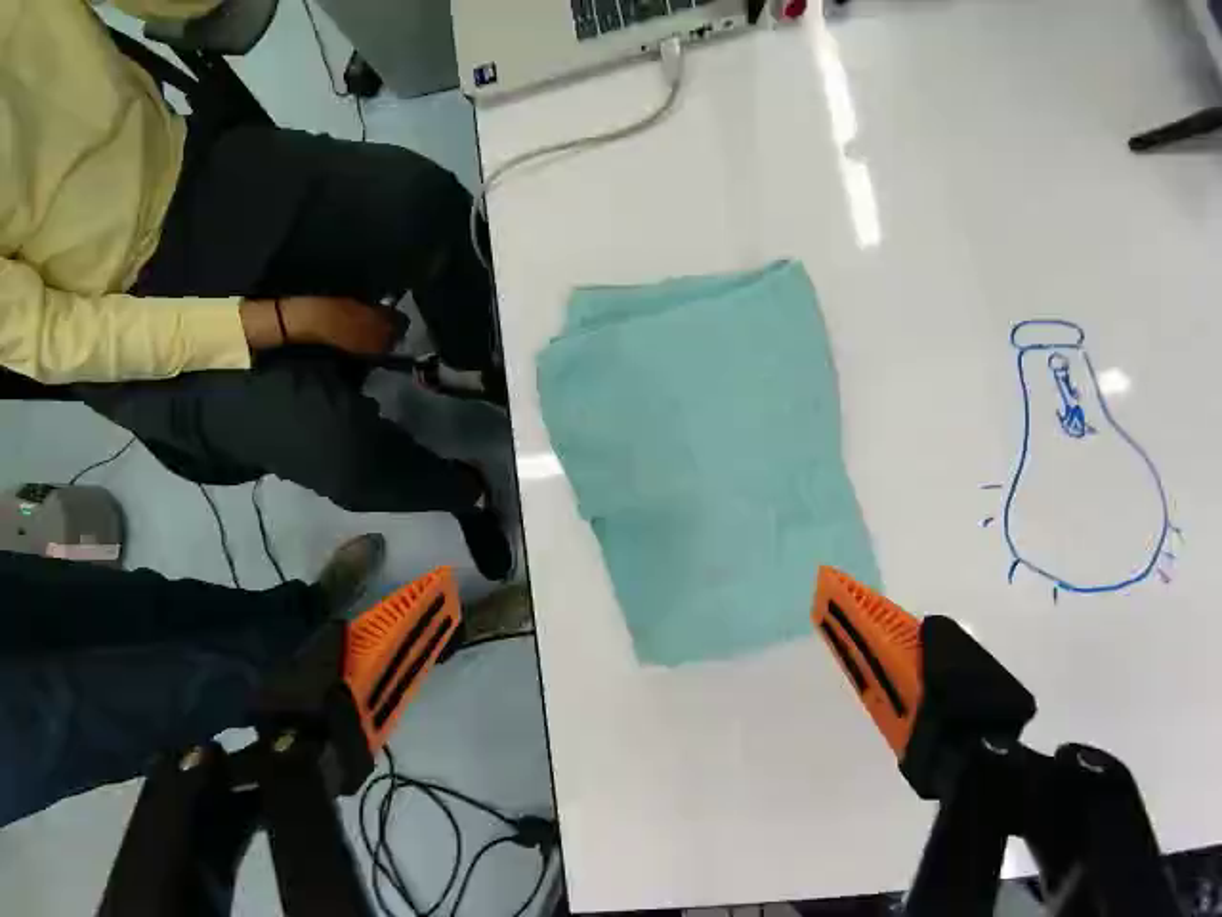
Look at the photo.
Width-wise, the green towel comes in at 17 cm.
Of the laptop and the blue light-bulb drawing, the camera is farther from the laptop.
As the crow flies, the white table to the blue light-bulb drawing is 27 cm.
